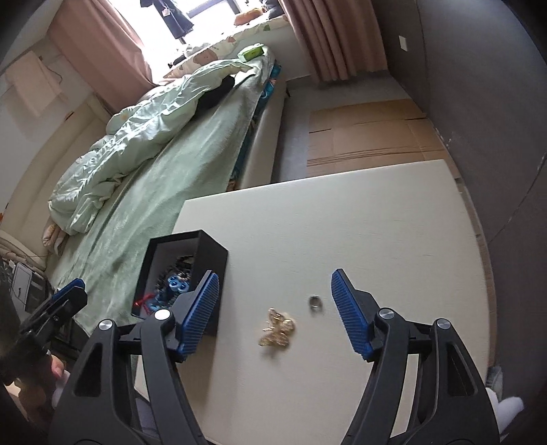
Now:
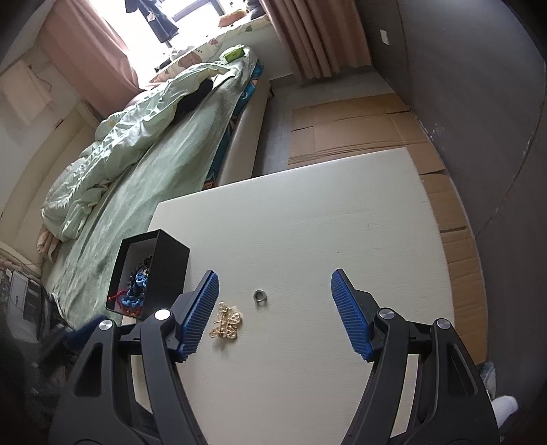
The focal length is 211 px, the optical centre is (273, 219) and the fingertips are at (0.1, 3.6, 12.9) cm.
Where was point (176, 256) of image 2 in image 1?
[216, 260]
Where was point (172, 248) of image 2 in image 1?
[213, 250]
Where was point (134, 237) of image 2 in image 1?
[165, 236]
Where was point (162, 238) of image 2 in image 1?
[204, 240]
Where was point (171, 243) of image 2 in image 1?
[211, 245]
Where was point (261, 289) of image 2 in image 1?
[316, 295]
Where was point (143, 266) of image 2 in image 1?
[174, 269]
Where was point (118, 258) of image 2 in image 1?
[145, 259]
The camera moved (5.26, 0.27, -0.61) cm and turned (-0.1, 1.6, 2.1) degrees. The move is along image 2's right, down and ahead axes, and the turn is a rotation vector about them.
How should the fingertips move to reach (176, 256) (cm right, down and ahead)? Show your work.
Same point in image 1: (216, 260)
Lens distortion: too large to triangulate
Depth ≈ 25.4 cm
Right of the camera ≈ -12.8 cm
Down from the camera ≈ 4.9 cm
From the fingertips = (right, down, depth) - fingertips = (-12.8, 4.9, 25.4) - (0.1, 3.6, 12.9) = (-12.9, 1.3, 12.5) cm
Between the fingers? no
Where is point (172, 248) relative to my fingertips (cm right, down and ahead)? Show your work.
Same point in image 1: (213, 250)
Lens distortion: too large to triangulate
Depth ≈ 25.0 cm
Right of the camera ≈ -13.1 cm
Down from the camera ≈ 3.7 cm
From the fingertips = (right, down, depth) - fingertips = (-13.1, 3.7, 25.0) - (0.1, 3.6, 12.9) = (-13.2, 0.1, 12.1) cm
Between the fingers? no
